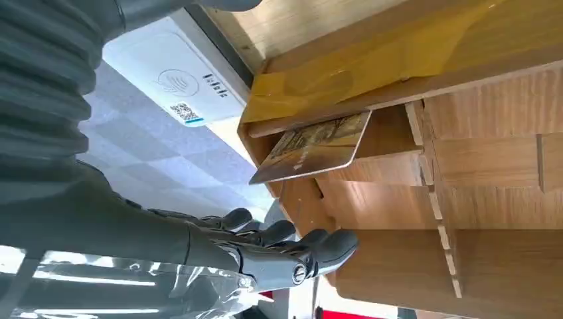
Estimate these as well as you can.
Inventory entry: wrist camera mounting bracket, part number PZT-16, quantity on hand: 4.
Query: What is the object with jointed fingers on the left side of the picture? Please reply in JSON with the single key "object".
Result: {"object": "robotic hand"}
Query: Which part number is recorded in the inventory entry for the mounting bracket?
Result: The recorded part number is PZT-16.
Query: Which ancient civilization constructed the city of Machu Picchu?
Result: The Inca civilization
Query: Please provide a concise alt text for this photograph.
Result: A black robotic hand reaches beside a wooden compartment unit with a card resting against it.
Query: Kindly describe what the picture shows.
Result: The picture shows a dark robotic hand near a wooden structure with compartments and yellowish tape, with a card at its edge and a white device bearing a QR code above a checkered floor.
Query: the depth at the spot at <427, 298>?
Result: The spot at <427, 298> sits about 0.21 m away.
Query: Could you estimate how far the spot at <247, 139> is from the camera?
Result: Close to 0.18 m.
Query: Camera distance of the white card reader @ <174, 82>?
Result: I'd estimate 0.21 m.
